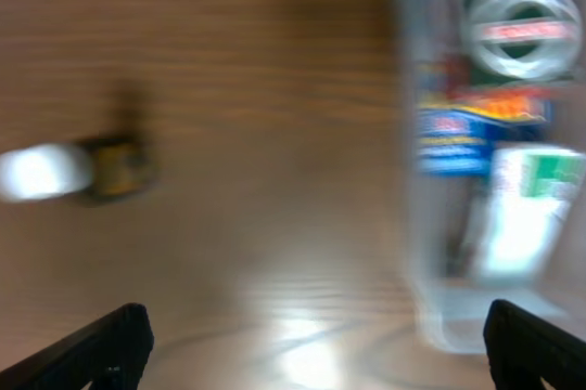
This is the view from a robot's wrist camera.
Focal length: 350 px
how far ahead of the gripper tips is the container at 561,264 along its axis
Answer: That'd be 187 mm.
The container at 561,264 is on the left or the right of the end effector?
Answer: Looks like right.
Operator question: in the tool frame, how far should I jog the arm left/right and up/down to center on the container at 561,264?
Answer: The gripper should go 228 mm to the right and 123 mm down.
